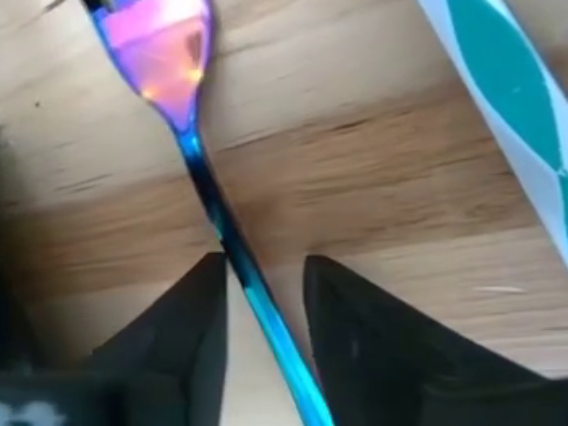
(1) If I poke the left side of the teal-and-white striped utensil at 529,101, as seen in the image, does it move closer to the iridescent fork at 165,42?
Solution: no
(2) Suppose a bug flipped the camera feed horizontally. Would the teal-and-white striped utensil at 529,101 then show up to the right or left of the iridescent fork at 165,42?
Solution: left
